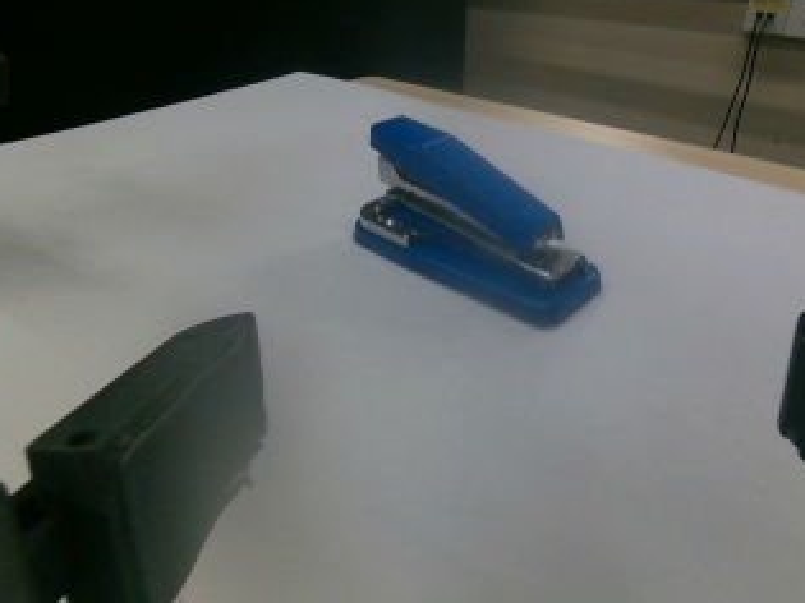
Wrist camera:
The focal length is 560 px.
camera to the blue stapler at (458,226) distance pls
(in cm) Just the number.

26.9

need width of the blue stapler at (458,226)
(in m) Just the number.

0.057

